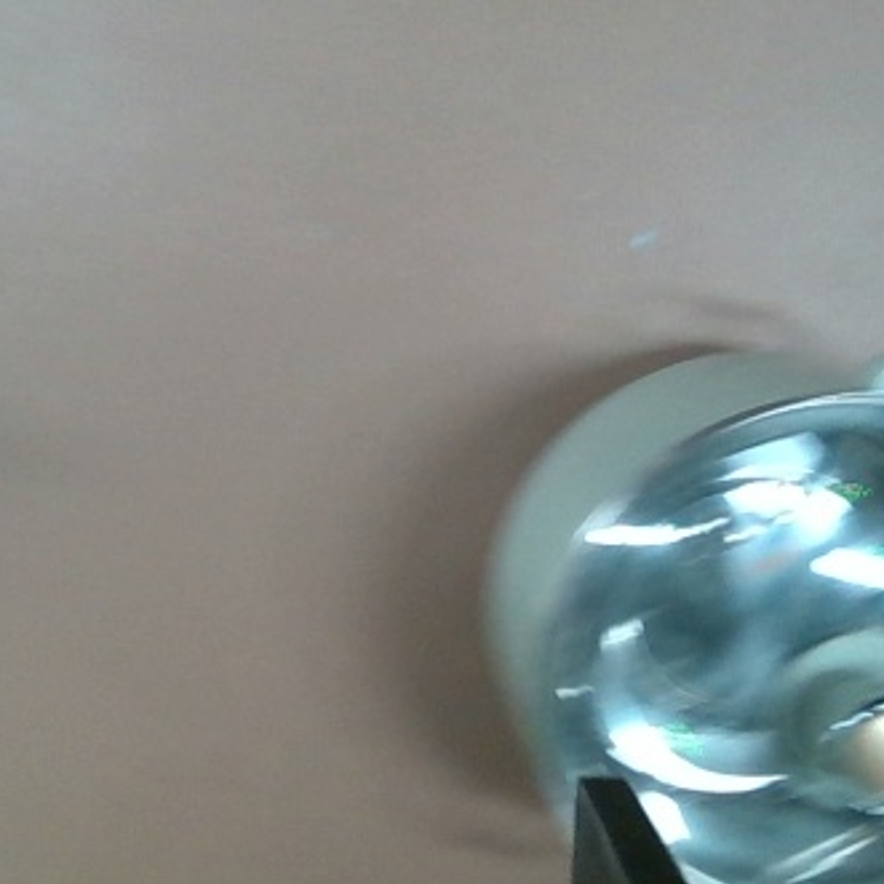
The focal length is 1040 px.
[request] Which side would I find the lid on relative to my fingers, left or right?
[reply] Right
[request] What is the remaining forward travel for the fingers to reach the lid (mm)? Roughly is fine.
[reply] 265 millimetres
